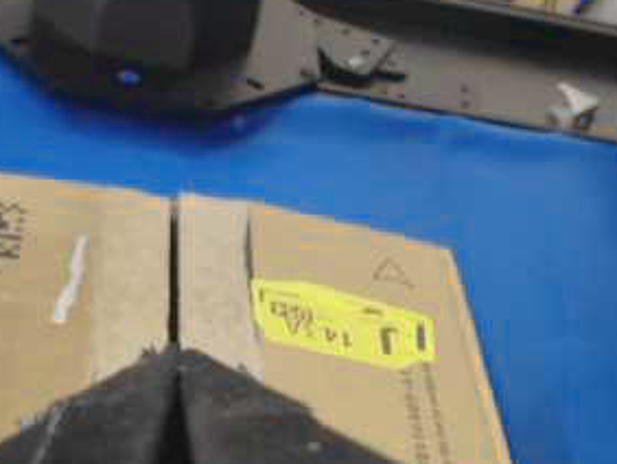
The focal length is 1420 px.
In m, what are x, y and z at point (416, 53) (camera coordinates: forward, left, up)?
(0.954, -0.074, 0.124)

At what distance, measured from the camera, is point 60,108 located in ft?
2.485

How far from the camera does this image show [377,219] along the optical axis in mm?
743

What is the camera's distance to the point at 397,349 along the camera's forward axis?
0.456m

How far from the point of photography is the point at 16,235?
17.85 inches

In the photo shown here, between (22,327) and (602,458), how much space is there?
1.018ft

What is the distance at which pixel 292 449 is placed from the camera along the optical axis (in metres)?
0.105

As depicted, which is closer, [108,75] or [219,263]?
[219,263]

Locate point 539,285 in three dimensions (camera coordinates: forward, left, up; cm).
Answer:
(72.7, -12.2, -2.8)

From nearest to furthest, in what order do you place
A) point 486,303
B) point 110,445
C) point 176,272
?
1. point 110,445
2. point 176,272
3. point 486,303

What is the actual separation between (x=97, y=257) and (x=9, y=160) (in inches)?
10.45

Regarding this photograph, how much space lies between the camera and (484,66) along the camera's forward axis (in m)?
0.960

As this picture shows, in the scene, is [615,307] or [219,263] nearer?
[219,263]

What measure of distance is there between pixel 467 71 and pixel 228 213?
484 mm

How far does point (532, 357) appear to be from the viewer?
0.671 meters

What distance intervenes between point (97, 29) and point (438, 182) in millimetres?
215

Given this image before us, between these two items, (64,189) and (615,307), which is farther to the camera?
(615,307)

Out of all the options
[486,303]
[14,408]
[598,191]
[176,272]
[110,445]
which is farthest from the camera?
[598,191]

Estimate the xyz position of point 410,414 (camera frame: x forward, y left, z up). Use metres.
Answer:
(0.430, -0.032, -0.057)

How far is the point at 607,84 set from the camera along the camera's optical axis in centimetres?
98.2

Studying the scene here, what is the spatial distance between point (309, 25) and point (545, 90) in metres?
0.175

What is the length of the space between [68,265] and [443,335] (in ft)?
0.429

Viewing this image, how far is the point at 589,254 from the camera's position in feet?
2.516
